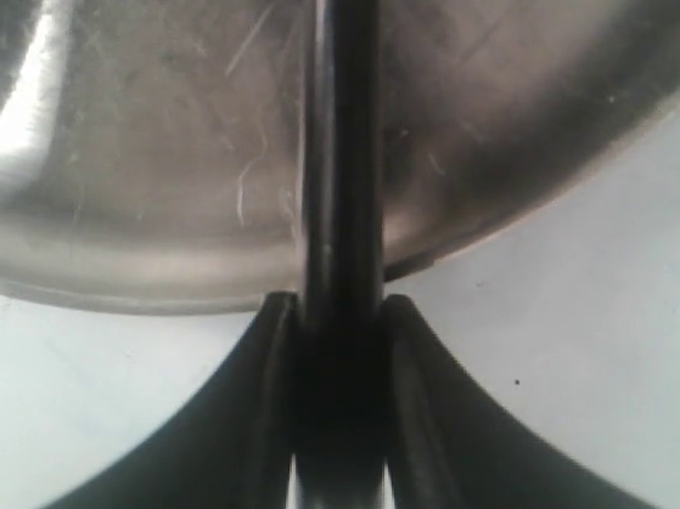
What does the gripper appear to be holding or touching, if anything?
A long, dark, glossy bar-like object
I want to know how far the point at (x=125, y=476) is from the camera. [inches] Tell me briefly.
Along the camera's viewing axis, the point at (x=125, y=476) is 2.6 in out.
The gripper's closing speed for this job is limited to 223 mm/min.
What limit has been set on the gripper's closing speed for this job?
The gripper's closing speed is limited to 223 mm/min.
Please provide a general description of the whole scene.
A scratched, shiny metal item with a curved rim rests on a pale surface. A long, dark, glossy object runs vertically through the middle of the view, in front of the metal. Blurred dark gripper fingers extend from the lower edge on either side of it.
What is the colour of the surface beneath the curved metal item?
Pale grey or white
